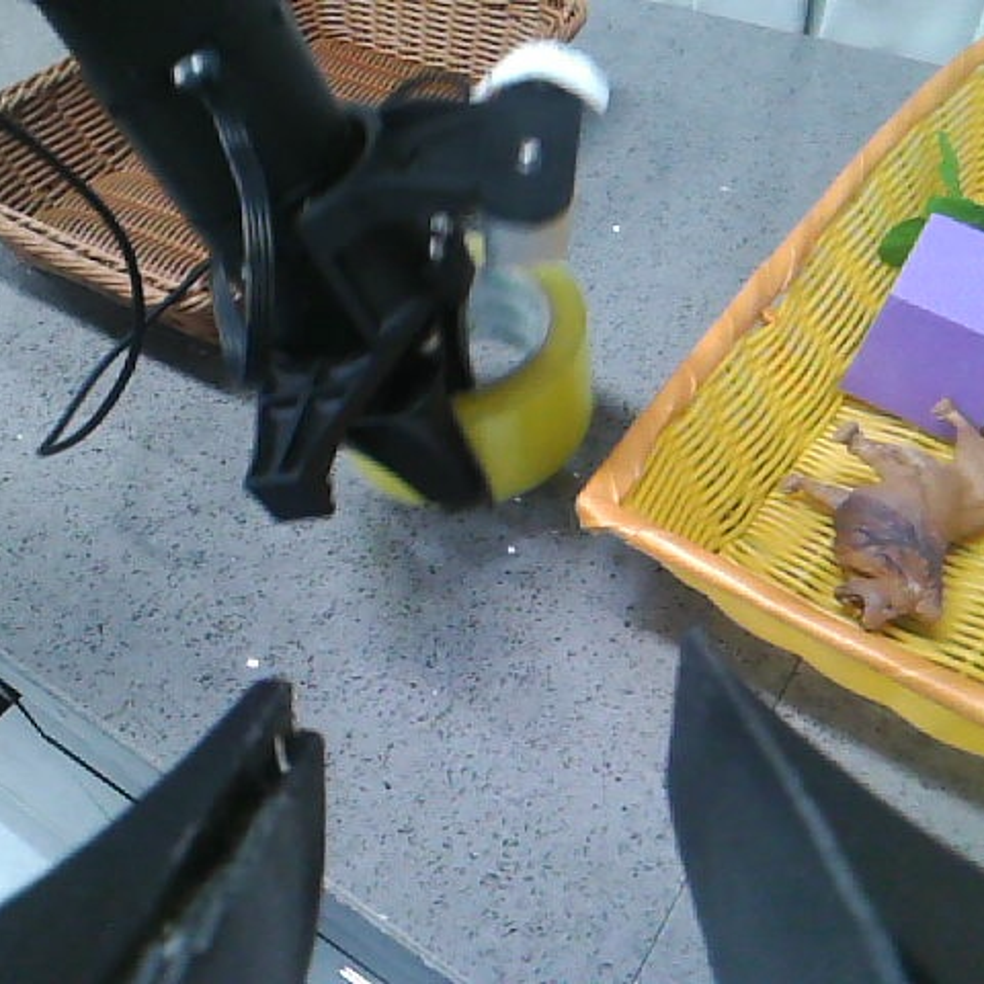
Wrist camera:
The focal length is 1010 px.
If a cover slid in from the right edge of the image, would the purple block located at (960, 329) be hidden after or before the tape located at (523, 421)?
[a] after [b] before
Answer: [b]
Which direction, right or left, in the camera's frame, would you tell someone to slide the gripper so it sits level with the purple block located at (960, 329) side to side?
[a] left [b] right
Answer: [b]
